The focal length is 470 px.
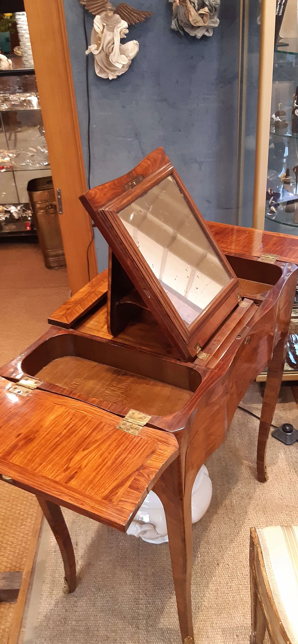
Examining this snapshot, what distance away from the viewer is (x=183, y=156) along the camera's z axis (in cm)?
211

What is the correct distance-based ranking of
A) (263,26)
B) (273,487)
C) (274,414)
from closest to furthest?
(263,26) < (273,487) < (274,414)

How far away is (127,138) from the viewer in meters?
2.05

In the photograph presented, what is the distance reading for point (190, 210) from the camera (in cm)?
114

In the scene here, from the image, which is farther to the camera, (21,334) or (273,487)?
(21,334)

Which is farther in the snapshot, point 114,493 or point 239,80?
point 239,80

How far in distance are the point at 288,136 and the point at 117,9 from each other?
78 cm

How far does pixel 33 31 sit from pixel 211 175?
35.9 inches

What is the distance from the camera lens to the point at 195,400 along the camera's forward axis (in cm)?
86

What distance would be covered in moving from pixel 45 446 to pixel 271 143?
1.47m

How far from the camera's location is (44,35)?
72.5 inches

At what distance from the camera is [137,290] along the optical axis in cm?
102

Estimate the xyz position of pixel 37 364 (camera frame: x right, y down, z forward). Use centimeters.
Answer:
(-24, 9, 104)

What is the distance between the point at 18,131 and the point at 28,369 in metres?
2.62

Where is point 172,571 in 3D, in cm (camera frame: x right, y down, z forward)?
(5, 58, 109)

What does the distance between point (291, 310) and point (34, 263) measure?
92.6 inches

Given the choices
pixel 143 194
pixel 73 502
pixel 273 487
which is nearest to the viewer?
pixel 73 502

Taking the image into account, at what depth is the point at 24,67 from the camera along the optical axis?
9.63 ft

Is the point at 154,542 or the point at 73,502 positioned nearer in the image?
the point at 73,502

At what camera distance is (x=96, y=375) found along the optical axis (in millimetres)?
1061

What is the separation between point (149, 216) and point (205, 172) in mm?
1245

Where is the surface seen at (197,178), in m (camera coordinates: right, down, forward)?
(0.22, -0.65, 2.17)

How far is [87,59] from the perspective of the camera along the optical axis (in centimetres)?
187
